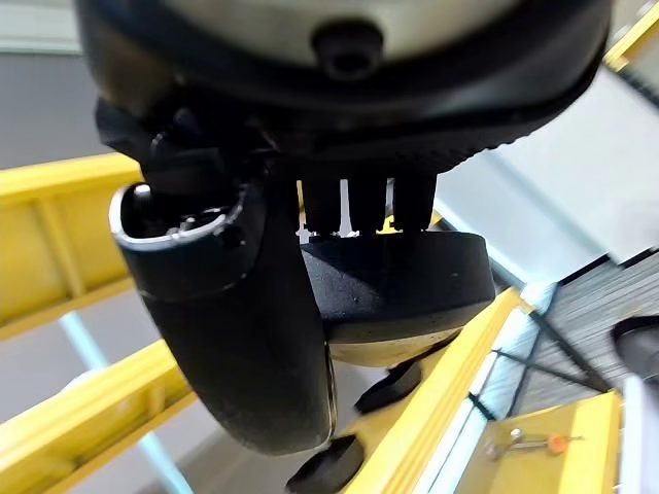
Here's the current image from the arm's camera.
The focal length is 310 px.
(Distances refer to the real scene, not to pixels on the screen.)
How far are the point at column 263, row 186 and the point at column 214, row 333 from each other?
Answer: 3.2cm
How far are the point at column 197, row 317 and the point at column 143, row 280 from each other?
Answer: 1.2cm
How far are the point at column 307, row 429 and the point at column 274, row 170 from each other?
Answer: 6.4cm
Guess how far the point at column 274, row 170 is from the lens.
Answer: 6.2cm
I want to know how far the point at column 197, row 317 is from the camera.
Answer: 6.3cm
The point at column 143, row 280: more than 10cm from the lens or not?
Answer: No
